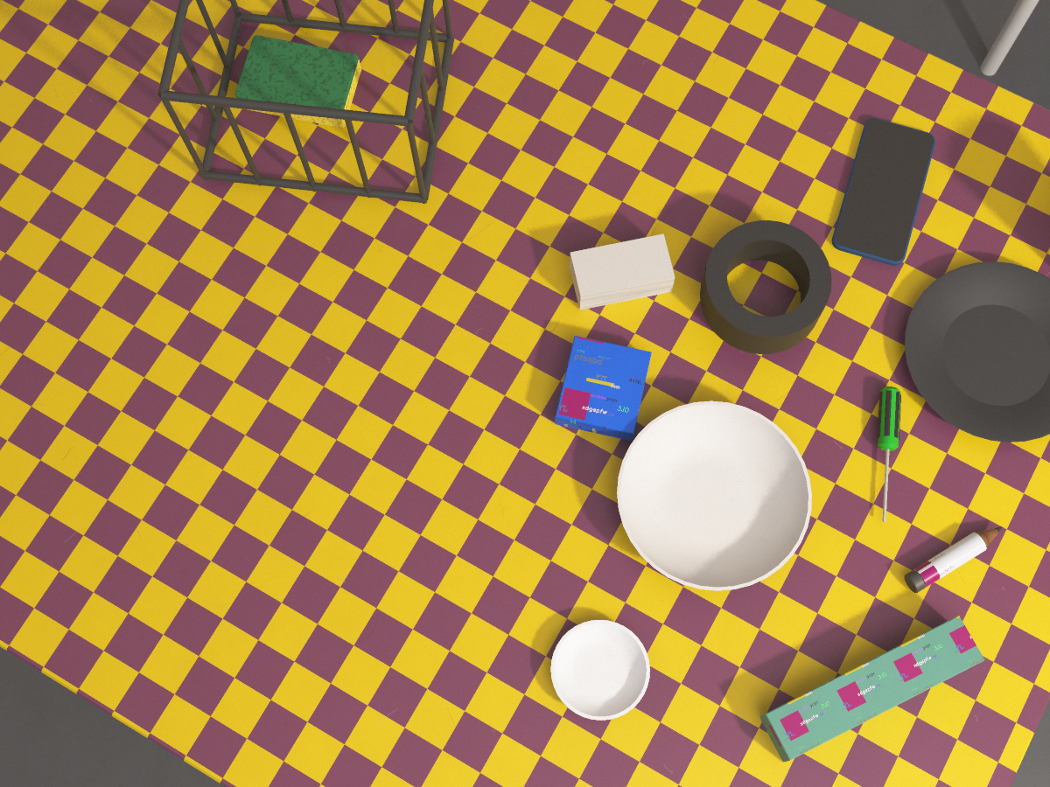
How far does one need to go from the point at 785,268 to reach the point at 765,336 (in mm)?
102

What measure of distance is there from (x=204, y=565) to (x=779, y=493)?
52.2 cm

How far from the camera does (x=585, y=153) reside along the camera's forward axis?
4.413 ft

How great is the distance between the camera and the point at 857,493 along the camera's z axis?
4.061 ft

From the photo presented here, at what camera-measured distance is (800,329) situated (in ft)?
4.053

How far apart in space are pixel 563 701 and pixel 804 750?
20.5cm

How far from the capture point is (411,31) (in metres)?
1.378

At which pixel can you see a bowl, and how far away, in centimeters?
(600, 670), 119.0 centimeters

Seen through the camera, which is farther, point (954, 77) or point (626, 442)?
point (954, 77)

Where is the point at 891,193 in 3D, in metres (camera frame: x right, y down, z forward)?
(0.354, -0.193, 1.318)

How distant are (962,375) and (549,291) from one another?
393 mm

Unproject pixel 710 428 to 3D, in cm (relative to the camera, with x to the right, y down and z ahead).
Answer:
(17.0, 3.2, 124.3)

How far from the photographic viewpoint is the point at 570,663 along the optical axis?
1.192m

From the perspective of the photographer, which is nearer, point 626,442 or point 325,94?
point 626,442

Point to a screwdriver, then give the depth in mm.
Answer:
[888, 429], 1236 mm

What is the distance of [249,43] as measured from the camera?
1388mm

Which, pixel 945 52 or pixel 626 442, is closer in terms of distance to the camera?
pixel 626 442

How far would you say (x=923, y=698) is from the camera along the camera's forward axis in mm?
1183

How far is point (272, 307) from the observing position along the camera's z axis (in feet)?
4.269
